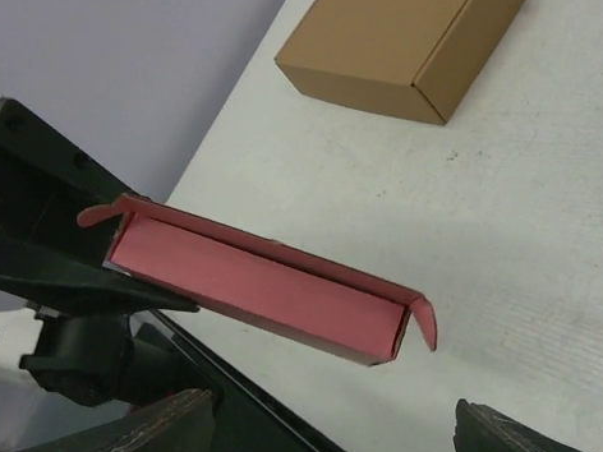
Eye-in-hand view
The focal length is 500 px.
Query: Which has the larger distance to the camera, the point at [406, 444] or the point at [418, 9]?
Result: the point at [418, 9]
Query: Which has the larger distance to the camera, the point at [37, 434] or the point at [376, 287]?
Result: the point at [37, 434]
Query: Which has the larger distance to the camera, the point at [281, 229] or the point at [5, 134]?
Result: the point at [281, 229]
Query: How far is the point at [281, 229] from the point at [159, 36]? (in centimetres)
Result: approx. 41.2 cm
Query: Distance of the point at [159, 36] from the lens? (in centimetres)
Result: approx. 77.3 cm
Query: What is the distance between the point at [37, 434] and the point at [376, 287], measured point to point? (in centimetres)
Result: approx. 72.1 cm
